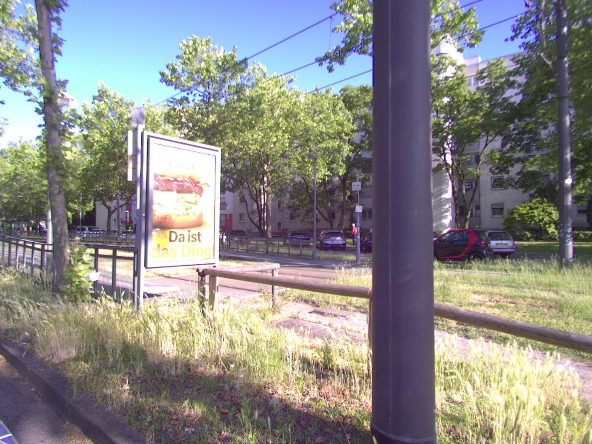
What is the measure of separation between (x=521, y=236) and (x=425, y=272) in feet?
91.2

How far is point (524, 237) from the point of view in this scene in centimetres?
3395

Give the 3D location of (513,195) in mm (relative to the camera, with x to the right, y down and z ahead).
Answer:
(21629, -2568, 38867)

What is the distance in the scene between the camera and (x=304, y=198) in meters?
41.4

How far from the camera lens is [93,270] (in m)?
5.27

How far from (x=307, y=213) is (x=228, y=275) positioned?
1324 inches

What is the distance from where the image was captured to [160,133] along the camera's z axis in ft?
17.7

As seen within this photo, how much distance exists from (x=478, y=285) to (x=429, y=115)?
333 inches

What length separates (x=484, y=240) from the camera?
623 inches

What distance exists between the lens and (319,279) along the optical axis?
33.9ft

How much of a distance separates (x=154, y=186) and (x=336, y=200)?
147ft

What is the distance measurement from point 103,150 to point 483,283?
2749 centimetres

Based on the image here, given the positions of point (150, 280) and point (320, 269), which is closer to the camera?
point (150, 280)

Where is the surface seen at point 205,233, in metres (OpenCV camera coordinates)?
(-1.50, 0.19, 6.01)

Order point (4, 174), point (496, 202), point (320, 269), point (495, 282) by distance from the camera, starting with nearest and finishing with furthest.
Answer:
point (495, 282) < point (320, 269) < point (496, 202) < point (4, 174)

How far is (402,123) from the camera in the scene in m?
2.00

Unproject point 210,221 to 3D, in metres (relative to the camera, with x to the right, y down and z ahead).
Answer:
(-1.43, 0.00, 6.08)

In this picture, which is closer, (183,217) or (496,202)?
(183,217)

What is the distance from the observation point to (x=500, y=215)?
1712 inches

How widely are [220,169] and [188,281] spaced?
4.61 m

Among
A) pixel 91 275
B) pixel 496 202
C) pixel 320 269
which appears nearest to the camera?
pixel 91 275

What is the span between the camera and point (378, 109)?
2.16m

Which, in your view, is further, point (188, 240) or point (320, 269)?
point (320, 269)
